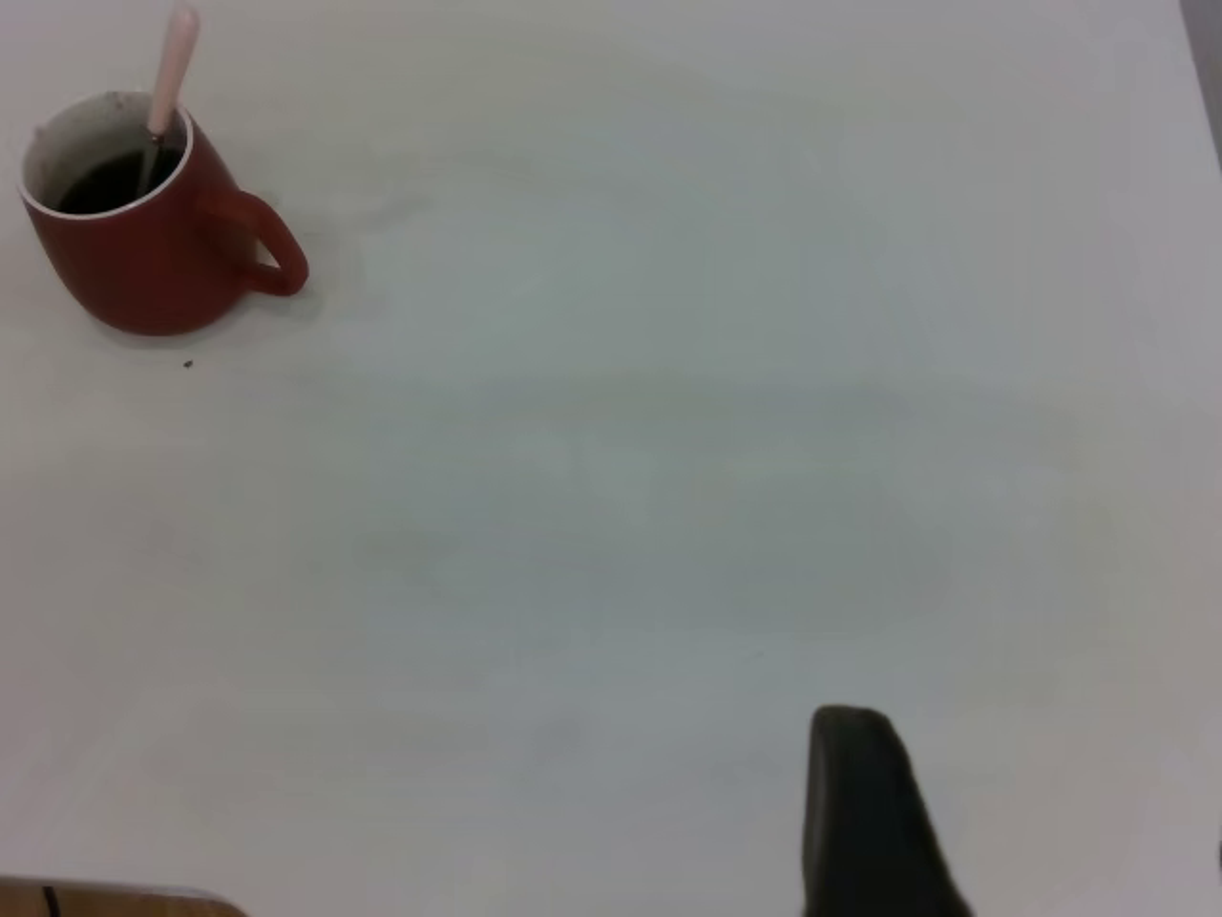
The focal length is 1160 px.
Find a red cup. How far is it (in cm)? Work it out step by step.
Pixel: (144, 260)
Opposite edges: (72, 294), (221, 162)
Span in the image = √((221 − 72)² + (294 − 162)²) = 199 px
Actual span ≈ 9.7 cm
Depth = focal length × actual span ÷ span in the image = 1160 × 9.7 ÷ 199 = 56.5 cm
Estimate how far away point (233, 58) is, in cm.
67.6
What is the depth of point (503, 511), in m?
0.530
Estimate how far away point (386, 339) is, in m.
0.578
